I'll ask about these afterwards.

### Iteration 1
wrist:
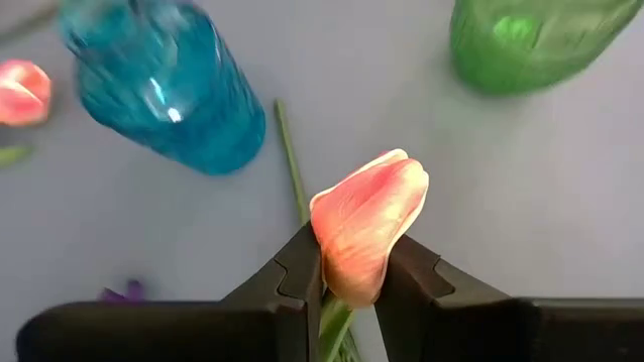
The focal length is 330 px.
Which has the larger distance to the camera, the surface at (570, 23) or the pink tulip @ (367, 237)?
The surface at (570, 23).

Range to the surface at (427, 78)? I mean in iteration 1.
209 mm.

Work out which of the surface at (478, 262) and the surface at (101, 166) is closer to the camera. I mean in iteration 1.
The surface at (478, 262).


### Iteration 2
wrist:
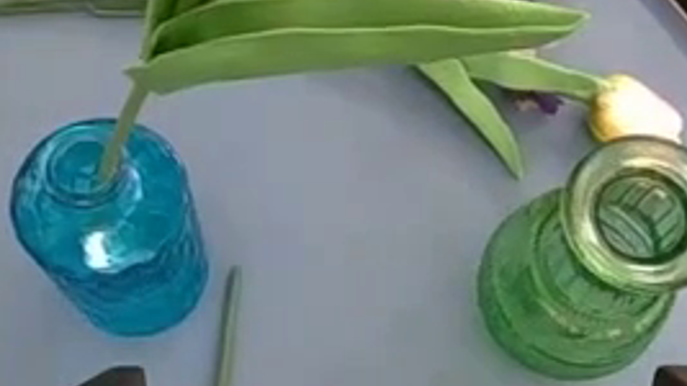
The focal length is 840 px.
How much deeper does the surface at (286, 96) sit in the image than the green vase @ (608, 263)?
164 mm.

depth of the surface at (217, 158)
395 mm.

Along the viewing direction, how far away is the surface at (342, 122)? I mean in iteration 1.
208 mm.


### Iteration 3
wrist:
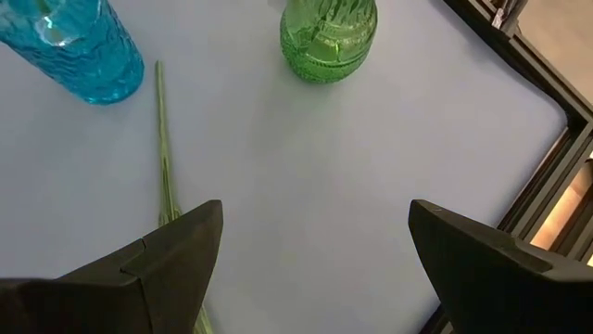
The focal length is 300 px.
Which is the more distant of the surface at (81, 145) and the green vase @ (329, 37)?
The surface at (81, 145).

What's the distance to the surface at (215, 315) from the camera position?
230 mm.

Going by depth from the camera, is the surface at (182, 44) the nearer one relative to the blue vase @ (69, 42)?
No.

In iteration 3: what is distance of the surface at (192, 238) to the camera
81 mm.


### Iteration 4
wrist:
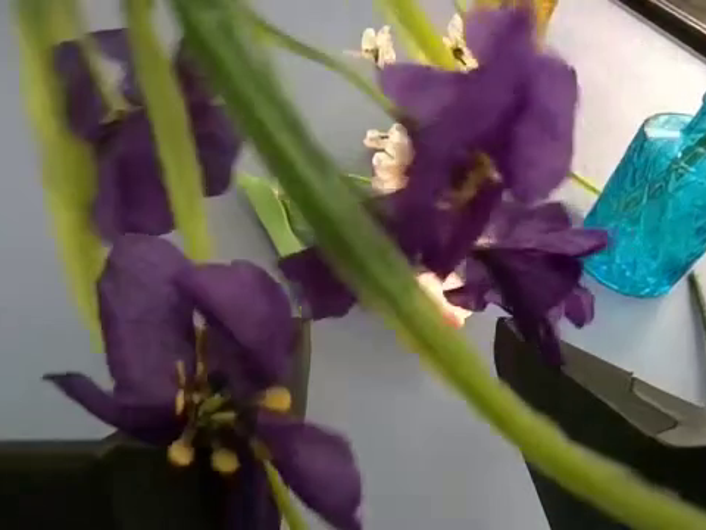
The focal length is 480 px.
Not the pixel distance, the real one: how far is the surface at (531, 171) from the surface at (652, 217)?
173 mm.

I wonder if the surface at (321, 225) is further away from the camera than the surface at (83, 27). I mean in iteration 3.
Yes.

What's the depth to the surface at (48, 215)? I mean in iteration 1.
210 mm.


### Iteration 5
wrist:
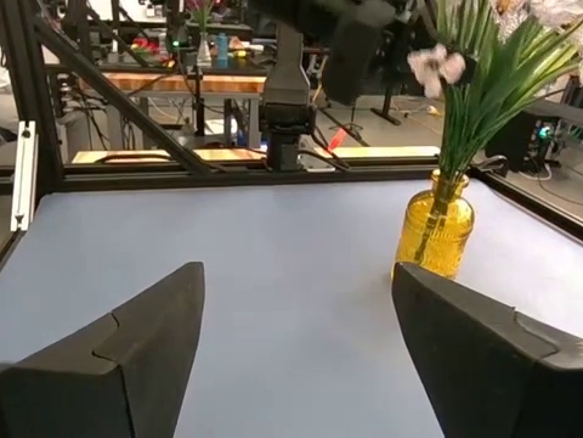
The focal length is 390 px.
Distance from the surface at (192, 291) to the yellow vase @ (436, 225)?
344 mm.

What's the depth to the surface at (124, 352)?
61 mm.


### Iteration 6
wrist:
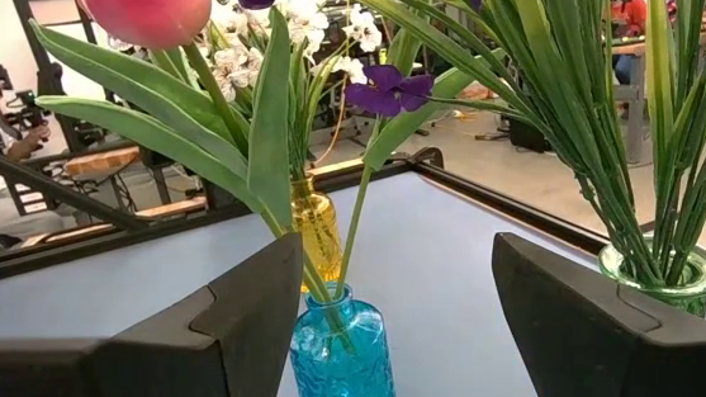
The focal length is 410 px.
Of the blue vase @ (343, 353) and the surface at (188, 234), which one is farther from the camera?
The surface at (188, 234).

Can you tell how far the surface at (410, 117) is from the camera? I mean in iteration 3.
288 mm.

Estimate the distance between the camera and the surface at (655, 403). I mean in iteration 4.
65 mm.

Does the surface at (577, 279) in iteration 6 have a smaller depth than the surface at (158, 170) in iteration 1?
Yes.

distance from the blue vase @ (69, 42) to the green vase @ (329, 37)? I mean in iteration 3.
157 mm.

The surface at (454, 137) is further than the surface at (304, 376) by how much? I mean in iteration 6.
4157 mm.

